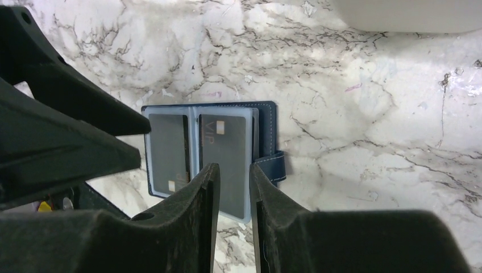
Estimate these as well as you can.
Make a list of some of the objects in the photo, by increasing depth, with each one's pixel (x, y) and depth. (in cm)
white container: [412, 16]; 14.7 cm
blue card holder: [271, 161]; 19.1 cm

